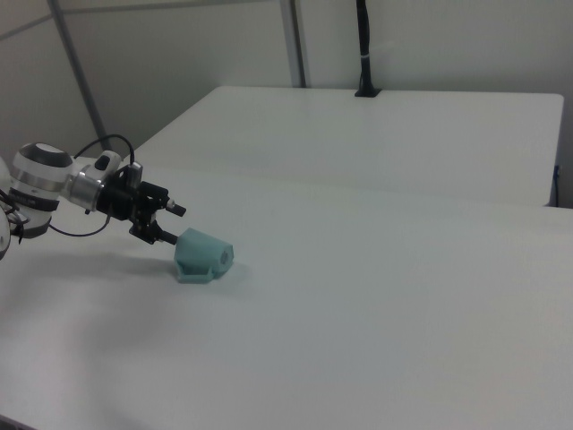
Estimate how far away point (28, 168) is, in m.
1.002
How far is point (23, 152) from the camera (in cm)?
101.6
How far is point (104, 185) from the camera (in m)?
1.114
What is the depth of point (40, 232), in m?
1.046
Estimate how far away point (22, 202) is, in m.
1.008
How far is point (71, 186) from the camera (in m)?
1.095
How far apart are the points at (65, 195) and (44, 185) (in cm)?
10.1
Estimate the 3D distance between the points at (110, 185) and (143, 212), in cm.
8.5
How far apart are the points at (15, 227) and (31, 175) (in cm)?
10.3
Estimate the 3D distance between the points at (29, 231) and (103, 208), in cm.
14.9
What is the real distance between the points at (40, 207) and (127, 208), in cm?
16.9
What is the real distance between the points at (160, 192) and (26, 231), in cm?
25.7
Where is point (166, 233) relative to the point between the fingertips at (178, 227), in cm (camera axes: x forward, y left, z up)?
3.3, 3.4, -1.4
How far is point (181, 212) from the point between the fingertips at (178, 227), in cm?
5.0
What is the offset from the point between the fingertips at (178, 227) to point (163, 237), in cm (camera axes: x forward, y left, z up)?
2.3, 3.7, -2.4
